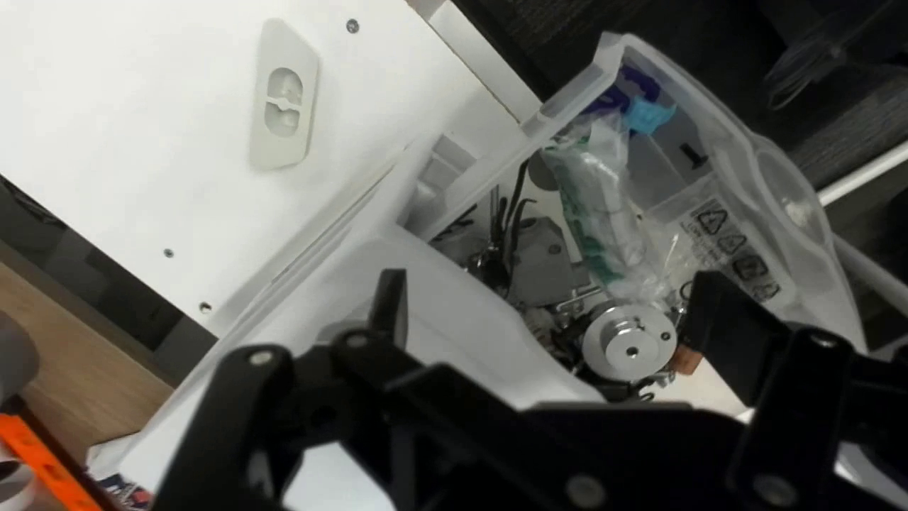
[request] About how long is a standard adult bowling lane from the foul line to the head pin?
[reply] It is about 18.3 metres, or 60 feet, long.
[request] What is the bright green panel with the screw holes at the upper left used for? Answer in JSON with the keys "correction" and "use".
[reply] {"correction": "The panel at the upper left is white, not bright green.", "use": "It looks like part of a piece of furniture, but its exact use isn't clear."}
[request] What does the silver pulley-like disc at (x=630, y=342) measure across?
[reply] Roughly 42 millimeters.
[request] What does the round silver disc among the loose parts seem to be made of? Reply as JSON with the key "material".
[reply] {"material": "metal"}
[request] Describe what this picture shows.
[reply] A black gripper is held over a translucent plastic container holding assorted small parts and a clear plastic bag, next to a white panel.
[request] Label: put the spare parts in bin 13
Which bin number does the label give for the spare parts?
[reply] Bin 13
